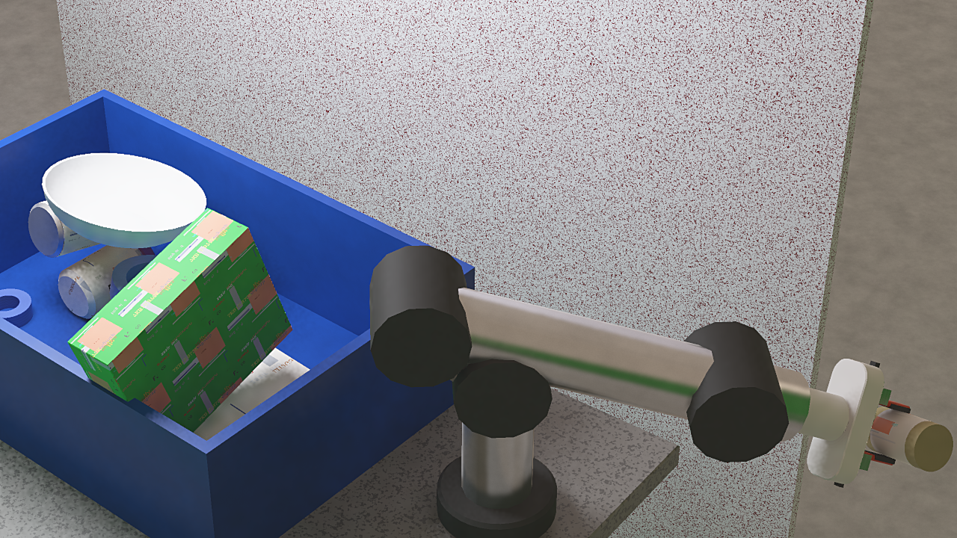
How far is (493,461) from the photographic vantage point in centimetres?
183.2

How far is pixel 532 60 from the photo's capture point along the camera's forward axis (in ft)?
7.55

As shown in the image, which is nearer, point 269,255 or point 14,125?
point 269,255

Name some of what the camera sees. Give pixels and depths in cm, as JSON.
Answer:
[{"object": "box", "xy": [187, 323], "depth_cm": 181.9}, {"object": "bottle", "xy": [911, 439], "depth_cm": 183.2}]

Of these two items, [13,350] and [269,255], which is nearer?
[13,350]

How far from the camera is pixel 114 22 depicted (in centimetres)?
276.3

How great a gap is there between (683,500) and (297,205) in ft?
2.44

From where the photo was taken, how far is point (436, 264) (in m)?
1.76

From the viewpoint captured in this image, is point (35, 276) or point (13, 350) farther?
point (35, 276)

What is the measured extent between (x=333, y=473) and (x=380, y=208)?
0.75 metres

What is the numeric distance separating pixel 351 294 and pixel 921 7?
10.269 ft

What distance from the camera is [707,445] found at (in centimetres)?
176.4

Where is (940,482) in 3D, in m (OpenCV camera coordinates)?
(0.840, 0.388, 3.334)

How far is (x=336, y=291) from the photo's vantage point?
214.5 cm

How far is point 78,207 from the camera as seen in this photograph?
2.13m

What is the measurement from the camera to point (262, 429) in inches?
70.36

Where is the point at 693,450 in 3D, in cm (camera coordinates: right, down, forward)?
(28.8, 24.3, 245.9)

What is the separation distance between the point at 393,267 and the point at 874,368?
49.7 cm
